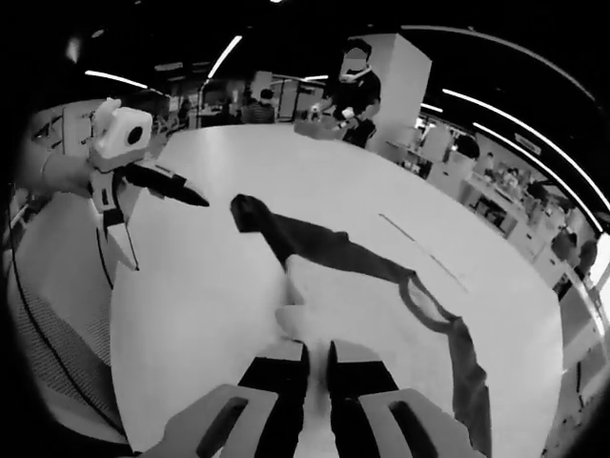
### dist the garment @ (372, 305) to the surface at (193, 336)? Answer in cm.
22.9 cm

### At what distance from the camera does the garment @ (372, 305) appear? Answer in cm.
25.9 cm

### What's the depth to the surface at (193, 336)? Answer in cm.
18.0 cm

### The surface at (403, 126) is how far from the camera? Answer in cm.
210.6 cm

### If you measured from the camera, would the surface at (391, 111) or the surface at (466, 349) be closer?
the surface at (466, 349)

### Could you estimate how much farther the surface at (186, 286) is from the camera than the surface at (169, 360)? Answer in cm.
7.9 cm

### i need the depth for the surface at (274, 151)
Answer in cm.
78.7 cm

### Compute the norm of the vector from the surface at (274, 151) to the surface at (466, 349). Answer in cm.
89.9 cm

